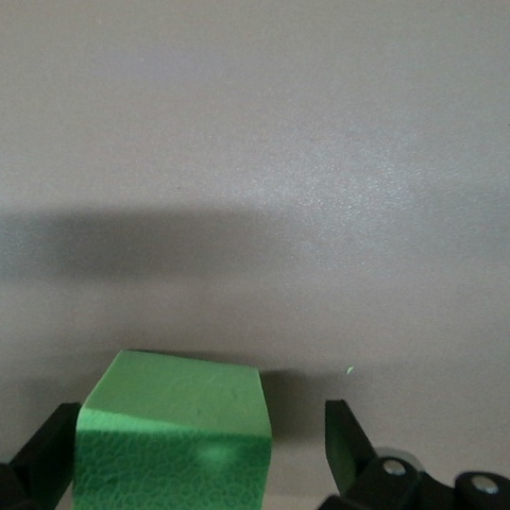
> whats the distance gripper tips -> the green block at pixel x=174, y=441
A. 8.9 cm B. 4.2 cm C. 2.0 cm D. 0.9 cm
B
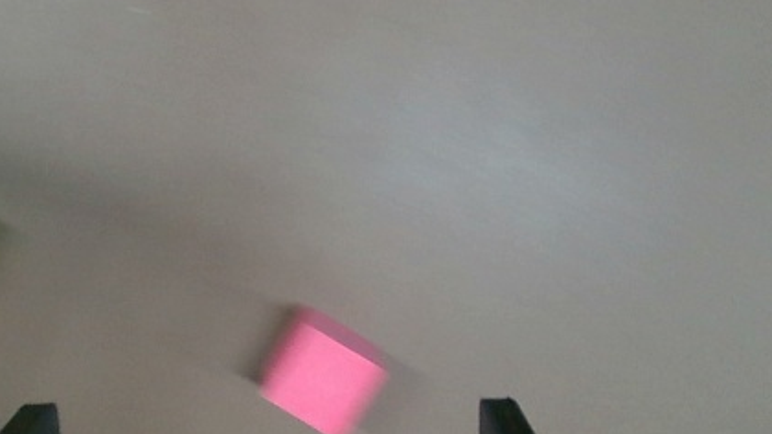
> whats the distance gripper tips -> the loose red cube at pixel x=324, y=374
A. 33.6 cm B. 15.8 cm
A
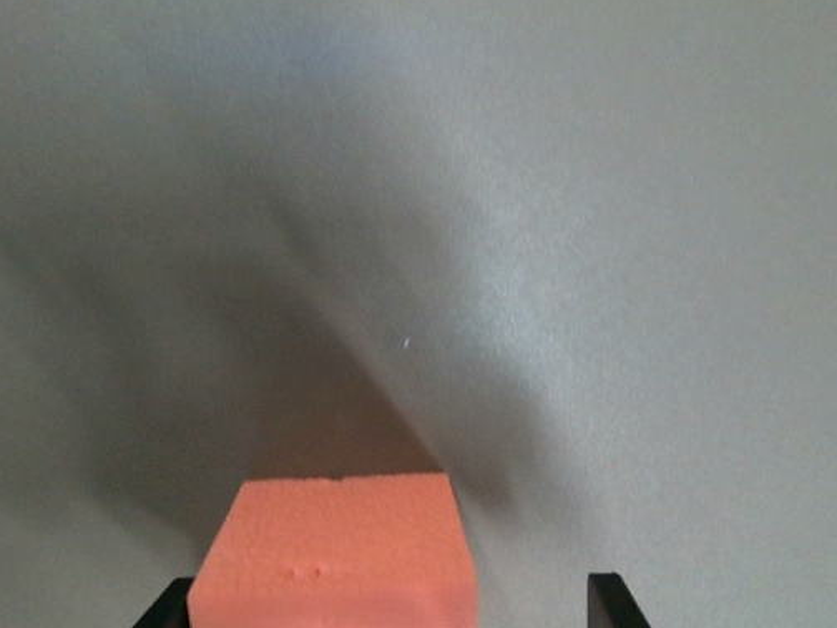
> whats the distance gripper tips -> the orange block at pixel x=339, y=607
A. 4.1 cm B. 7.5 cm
A
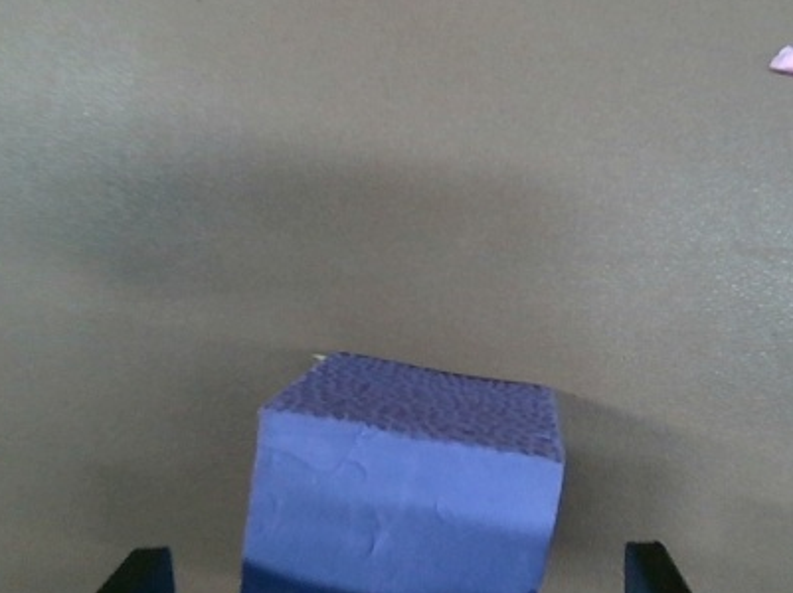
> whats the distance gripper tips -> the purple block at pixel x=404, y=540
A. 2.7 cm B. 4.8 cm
A
